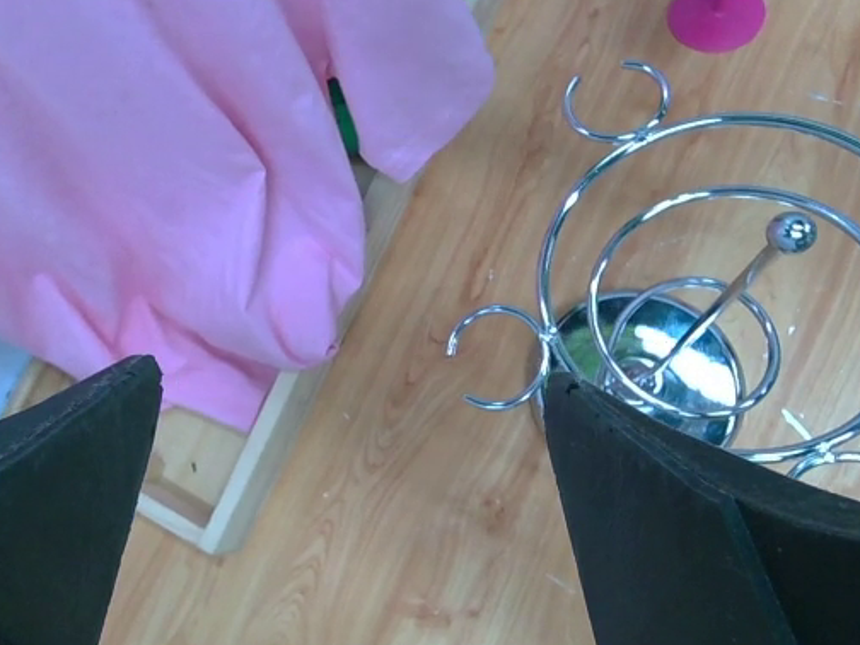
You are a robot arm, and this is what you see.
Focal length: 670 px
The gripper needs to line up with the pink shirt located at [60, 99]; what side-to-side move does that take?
Left: 16.9cm
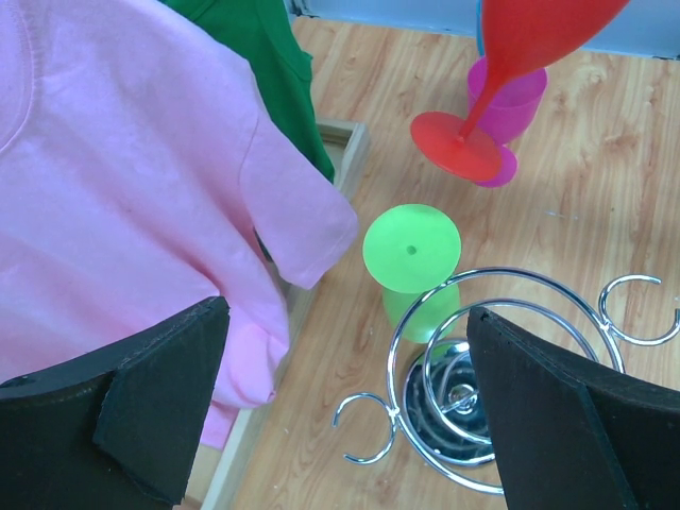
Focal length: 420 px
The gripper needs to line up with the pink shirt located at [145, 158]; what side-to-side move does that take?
Left: 12.8cm
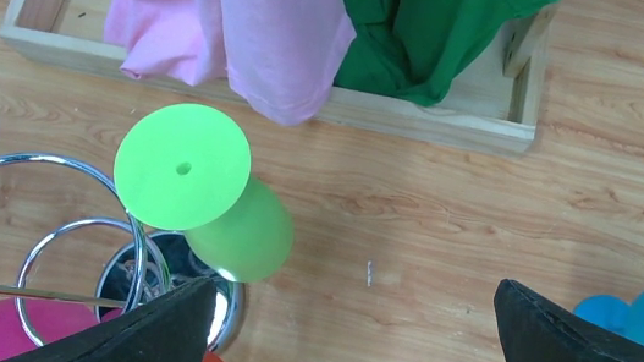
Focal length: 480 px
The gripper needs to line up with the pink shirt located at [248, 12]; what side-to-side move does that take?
Left: 6.5cm
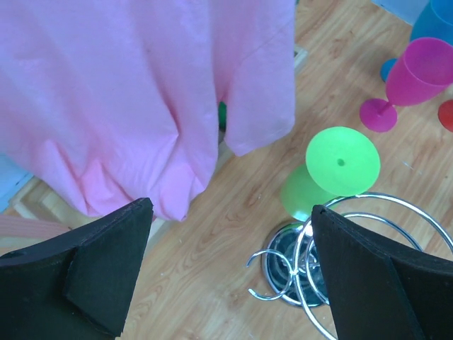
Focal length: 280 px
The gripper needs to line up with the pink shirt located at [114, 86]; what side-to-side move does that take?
Left: 13.0cm
